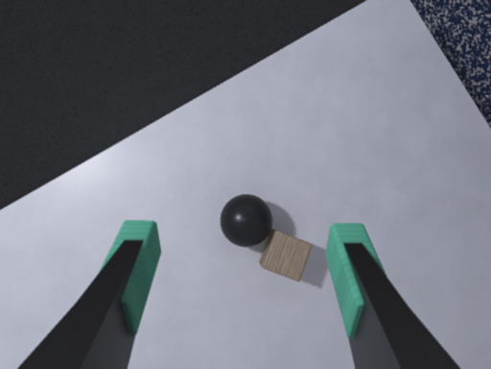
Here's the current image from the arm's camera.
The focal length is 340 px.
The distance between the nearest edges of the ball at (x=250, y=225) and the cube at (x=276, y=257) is 0.004 meters.
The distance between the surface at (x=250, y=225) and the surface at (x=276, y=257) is 0.054 meters.
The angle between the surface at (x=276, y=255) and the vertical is 90 degrees.
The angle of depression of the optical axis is 85 degrees.
